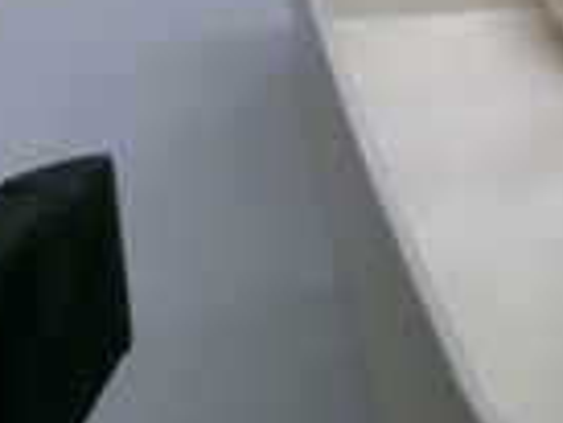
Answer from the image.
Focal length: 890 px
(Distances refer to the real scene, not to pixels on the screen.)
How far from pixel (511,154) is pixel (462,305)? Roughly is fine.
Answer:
approximately 7 cm
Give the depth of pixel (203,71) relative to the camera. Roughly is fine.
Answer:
approximately 31 cm
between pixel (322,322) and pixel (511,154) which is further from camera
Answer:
pixel (511,154)
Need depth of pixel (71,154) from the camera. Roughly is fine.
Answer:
approximately 28 cm
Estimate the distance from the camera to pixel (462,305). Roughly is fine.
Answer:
approximately 23 cm
